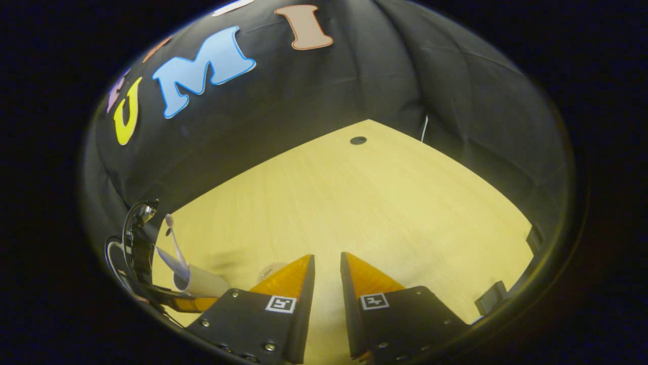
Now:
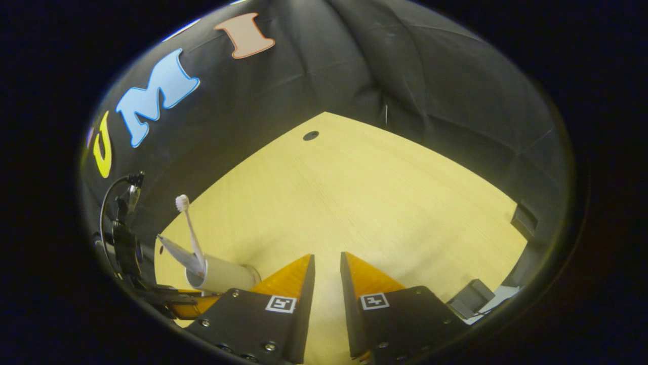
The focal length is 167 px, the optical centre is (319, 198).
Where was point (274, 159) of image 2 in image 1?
[318, 156]
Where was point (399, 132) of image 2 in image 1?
[435, 150]
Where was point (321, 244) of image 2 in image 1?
[373, 246]
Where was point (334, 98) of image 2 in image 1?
[381, 107]
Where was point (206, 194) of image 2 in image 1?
[235, 180]
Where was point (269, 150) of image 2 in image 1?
[311, 147]
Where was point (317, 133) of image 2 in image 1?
[363, 138]
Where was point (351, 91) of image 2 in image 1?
[397, 103]
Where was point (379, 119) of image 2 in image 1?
[418, 135]
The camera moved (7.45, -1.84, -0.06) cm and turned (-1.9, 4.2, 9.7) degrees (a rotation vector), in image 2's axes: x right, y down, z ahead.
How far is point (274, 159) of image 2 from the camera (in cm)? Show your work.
Same point in image 1: (318, 156)
Lens distortion: too large to triangulate
Estimated depth ≈ 48.7 cm
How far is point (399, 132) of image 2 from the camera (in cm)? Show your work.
Same point in image 1: (435, 150)
Lens distortion: too large to triangulate
Estimated depth ≈ 58.2 cm
